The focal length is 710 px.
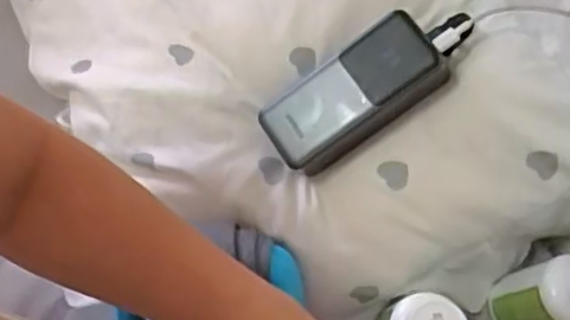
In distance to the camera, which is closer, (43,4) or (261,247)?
(261,247)

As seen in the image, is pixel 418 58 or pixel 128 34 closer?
pixel 418 58

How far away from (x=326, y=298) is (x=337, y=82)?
0.164 meters

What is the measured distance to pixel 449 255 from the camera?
21.37 inches

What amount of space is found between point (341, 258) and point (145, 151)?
0.169 meters

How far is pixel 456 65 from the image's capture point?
0.529 meters

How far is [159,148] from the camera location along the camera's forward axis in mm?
544

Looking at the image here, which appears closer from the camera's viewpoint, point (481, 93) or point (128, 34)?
point (481, 93)

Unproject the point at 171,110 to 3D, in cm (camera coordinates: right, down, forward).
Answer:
(-9.0, -3.9, 54.9)

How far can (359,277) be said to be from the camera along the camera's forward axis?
21.22 inches

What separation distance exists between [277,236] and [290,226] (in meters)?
0.013

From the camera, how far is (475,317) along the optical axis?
57.5 cm

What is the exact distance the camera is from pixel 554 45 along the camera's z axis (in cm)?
52.6

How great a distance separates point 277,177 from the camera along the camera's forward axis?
1.766 ft

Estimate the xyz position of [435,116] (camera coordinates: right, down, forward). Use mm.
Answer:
(106, -32, 526)

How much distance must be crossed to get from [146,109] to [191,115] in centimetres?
3.8

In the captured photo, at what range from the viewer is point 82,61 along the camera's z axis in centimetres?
59.8

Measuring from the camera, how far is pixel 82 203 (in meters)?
0.377

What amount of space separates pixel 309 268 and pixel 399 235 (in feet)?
0.229

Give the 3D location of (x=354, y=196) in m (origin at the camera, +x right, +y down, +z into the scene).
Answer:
(0.050, 0.026, 0.530)

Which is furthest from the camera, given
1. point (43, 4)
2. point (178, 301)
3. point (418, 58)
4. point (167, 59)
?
point (43, 4)

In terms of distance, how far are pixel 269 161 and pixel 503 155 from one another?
0.536 feet

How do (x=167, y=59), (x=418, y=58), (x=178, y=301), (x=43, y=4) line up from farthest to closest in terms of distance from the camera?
1. (x=43, y=4)
2. (x=167, y=59)
3. (x=418, y=58)
4. (x=178, y=301)
